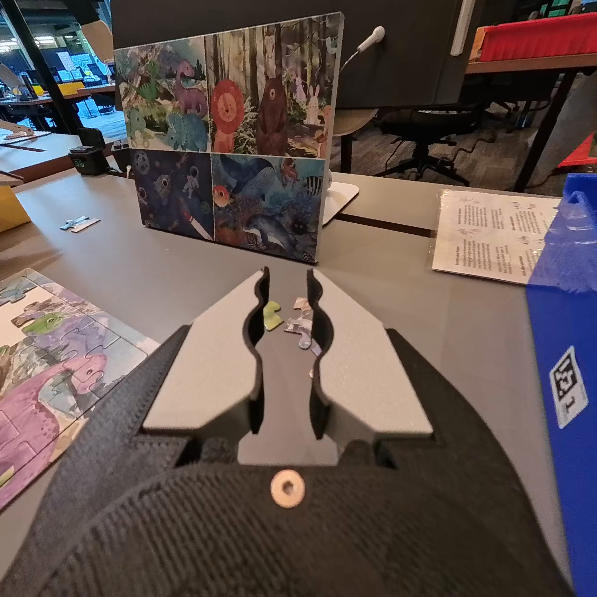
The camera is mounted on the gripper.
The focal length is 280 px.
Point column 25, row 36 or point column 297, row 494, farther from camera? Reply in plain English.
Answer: Out of point column 25, row 36 and point column 297, row 494, the one further from the camera is point column 25, row 36.
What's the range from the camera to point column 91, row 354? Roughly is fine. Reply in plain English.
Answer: From where the picture was taken, point column 91, row 354 is about 25 cm away.
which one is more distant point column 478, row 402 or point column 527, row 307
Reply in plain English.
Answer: Of point column 478, row 402 and point column 527, row 307, the more remote from the camera is point column 527, row 307.
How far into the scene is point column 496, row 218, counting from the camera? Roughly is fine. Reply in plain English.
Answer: Looking through the camera, point column 496, row 218 is about 37 cm away.
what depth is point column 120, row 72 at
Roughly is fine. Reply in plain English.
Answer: The estimated depth of point column 120, row 72 from the camera is 35 cm.
